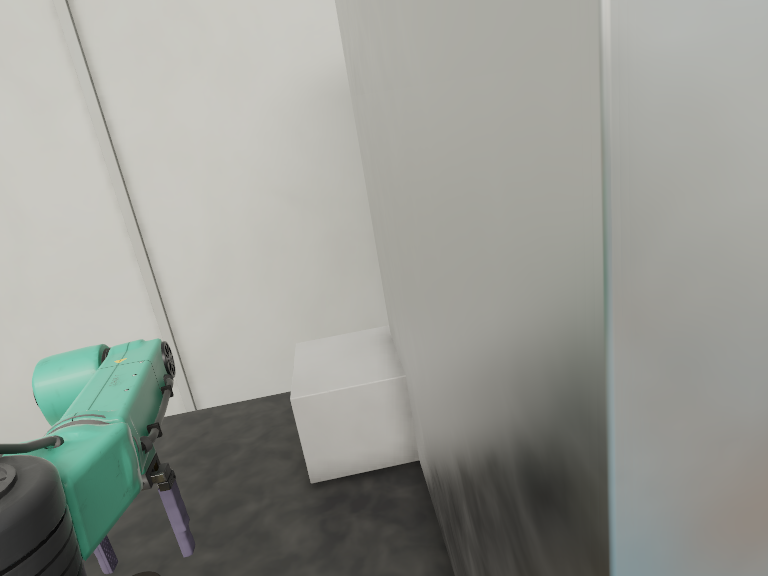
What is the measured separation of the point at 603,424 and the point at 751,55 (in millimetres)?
90

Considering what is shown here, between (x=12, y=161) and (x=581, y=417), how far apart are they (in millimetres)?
1327

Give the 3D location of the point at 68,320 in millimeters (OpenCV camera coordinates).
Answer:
(-761, 78, 1218)

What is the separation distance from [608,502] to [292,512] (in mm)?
666

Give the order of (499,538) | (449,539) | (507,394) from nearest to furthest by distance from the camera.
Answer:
(507,394) < (499,538) < (449,539)

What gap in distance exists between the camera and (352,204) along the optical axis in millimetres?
1220

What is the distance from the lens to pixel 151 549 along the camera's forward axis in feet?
2.279

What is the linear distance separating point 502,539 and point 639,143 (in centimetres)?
24.6

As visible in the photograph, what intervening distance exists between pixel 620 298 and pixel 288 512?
2.323ft

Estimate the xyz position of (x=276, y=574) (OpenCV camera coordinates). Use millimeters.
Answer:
(-132, 353, 622)

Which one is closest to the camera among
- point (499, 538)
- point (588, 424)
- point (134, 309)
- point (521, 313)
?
point (588, 424)

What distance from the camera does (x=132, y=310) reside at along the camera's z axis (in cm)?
123.0

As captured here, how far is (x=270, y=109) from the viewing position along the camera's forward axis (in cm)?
113.4

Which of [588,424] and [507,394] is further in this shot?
[507,394]

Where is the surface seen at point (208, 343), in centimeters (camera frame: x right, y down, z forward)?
(-44.5, 14.1, 127.9)

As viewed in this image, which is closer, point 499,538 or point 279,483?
point 499,538

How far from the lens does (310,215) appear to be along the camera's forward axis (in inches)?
47.83

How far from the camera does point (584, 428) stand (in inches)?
5.65

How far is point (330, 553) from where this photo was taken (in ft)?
2.099

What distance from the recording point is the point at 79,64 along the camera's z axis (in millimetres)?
1051

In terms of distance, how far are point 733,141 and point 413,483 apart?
0.703 metres

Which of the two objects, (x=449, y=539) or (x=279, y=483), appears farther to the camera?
(x=279, y=483)

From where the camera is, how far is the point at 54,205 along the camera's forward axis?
3.732ft
